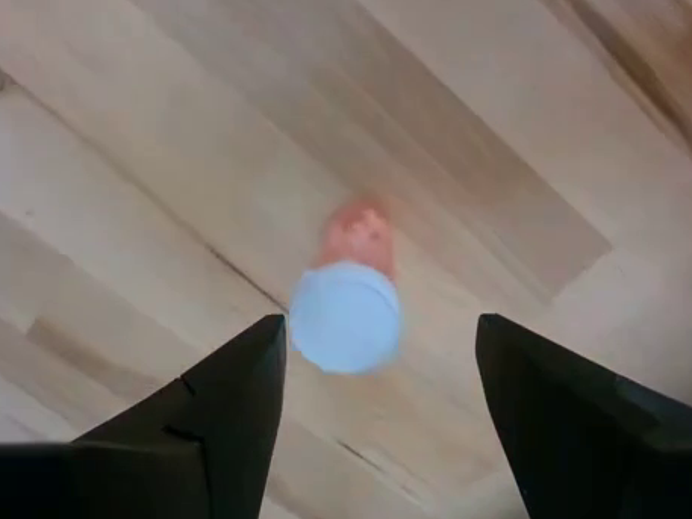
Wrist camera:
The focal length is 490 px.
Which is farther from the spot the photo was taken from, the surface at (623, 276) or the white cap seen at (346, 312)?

The surface at (623, 276).

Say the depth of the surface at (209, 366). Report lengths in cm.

Approx. 8.1 cm.

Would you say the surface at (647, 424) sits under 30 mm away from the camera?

No.

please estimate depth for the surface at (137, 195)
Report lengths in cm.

Approx. 17.8 cm.

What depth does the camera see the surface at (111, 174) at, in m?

Approx. 0.176 m.

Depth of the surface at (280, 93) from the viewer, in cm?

Approx. 15.8 cm.

